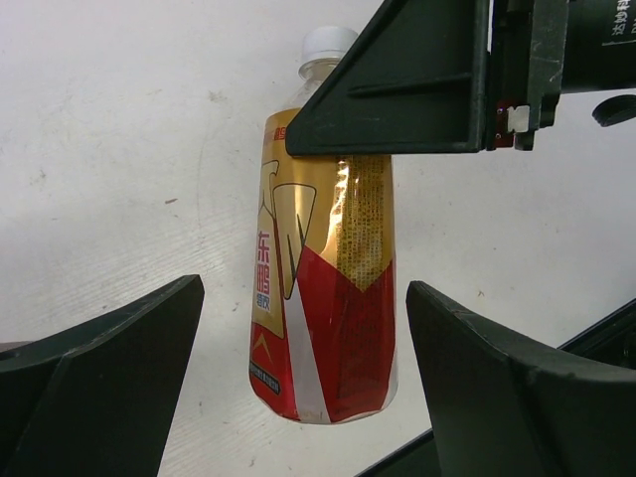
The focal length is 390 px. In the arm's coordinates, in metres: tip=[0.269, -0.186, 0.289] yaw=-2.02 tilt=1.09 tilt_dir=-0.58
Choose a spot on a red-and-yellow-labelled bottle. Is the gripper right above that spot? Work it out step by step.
Red-and-yellow-labelled bottle: at (323, 288)
Where the gripper would land: (296, 290)
Error right in the picture ≈ 0.010 m
Error up in the picture ≈ 0.000 m
Picture right, in the arm's axes = (cos(yaw), sin(yaw)) = (cos(-2.02), sin(-2.02)) = (-0.434, -0.901)
Picture up, in the arm's axes = (-sin(yaw), cos(yaw)) = (0.901, -0.434)
Move = error right × picture right + error up × picture up = 0.010 × (-0.434, -0.901) + 0.000 × (0.901, -0.434) = (-0.004, -0.009) m
Goal = tip + move = (0.269, -0.186) + (-0.004, -0.009) = (0.265, -0.195) m
Length of the move = √((-0.004)² + (-0.009)²) = 0.010 m
Lined up (within 0.02 m)? 0.010 < 0.02, so yes
